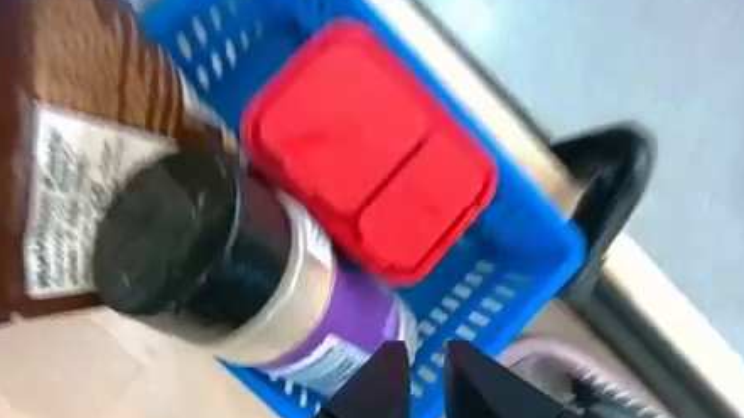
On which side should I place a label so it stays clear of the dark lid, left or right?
Right
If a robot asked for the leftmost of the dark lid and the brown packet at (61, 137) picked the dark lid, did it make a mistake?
Yes
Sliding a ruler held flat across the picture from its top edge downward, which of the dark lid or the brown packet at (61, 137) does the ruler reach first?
The brown packet
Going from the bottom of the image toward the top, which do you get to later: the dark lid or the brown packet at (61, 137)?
The brown packet
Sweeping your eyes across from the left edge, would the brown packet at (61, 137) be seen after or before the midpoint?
Before
